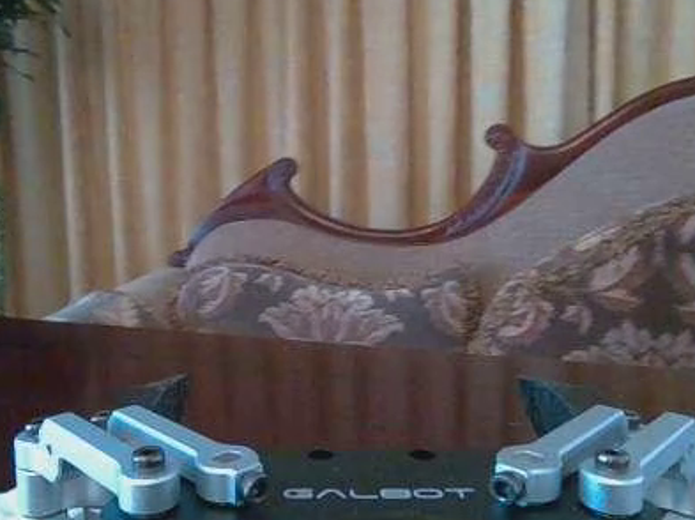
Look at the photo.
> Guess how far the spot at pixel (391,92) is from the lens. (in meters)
2.220
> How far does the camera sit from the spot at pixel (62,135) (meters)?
2.549
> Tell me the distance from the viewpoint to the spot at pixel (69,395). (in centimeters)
50.4
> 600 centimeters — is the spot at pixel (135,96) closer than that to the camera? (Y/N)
Y
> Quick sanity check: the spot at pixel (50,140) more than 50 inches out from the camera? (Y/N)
Y
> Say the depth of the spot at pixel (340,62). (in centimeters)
224.9
